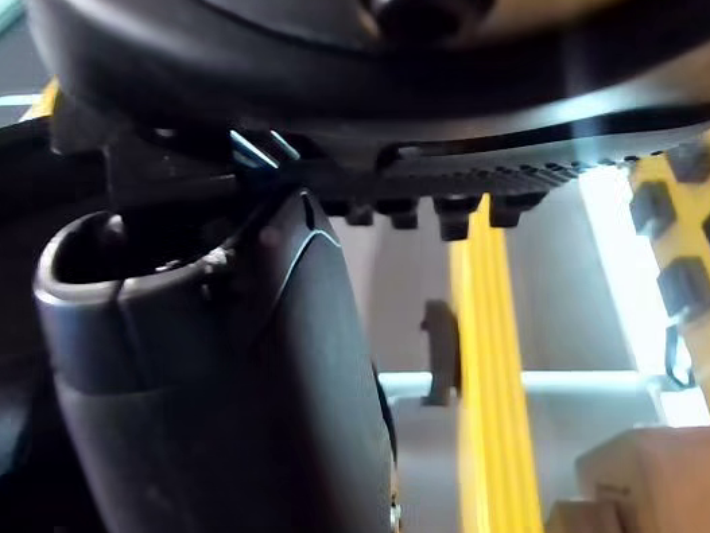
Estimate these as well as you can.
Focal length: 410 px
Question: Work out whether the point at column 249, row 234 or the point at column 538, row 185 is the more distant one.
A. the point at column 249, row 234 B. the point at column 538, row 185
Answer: B

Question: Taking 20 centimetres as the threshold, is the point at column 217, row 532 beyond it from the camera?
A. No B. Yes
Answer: A

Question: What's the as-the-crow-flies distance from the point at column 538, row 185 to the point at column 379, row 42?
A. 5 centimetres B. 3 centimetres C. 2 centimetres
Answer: A

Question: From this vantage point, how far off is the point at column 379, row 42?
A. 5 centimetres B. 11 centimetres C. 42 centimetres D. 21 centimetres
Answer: A

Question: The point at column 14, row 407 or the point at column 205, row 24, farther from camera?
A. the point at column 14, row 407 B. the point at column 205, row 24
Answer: A

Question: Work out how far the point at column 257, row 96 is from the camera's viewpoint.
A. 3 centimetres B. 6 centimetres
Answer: B

